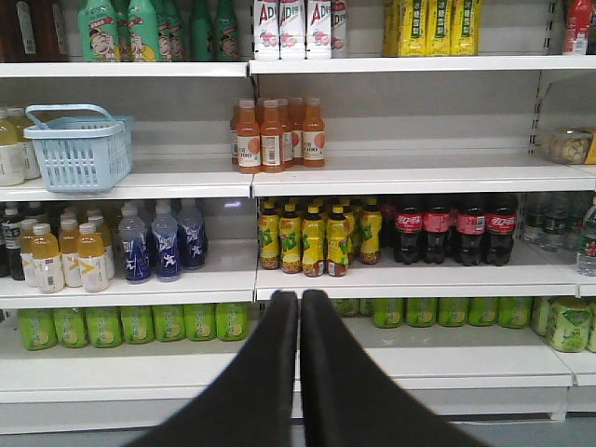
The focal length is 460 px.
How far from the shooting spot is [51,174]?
1074 mm

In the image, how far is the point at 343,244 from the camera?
1.278m

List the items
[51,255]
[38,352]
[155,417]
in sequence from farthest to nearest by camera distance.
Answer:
1. [38,352]
2. [155,417]
3. [51,255]

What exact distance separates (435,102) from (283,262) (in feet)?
2.250

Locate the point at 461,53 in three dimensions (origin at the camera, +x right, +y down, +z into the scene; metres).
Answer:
(0.412, -0.391, 1.156)

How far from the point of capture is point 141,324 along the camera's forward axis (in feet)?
4.685

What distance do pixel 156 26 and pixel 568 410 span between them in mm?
1514

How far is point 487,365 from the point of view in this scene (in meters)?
1.323

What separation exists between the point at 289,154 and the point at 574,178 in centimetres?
74.2

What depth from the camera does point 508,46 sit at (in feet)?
4.535

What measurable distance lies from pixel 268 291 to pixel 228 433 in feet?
3.952

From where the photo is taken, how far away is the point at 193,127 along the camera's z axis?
4.766 ft

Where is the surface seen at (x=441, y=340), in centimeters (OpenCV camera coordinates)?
(45.1, 40.5, 143.8)

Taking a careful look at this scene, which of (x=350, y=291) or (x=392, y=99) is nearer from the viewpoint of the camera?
(x=350, y=291)

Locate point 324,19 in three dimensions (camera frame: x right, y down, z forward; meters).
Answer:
(0.069, -0.464, 1.123)

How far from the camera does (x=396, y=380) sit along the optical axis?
4.191 ft

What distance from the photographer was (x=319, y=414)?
0.225ft

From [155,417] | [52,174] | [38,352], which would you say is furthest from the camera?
[38,352]

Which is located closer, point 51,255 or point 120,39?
point 120,39

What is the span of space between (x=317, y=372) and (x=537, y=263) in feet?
4.909

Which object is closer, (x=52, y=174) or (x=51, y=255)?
(x=52, y=174)

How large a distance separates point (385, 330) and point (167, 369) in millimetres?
677

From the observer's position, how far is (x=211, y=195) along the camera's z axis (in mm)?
1151
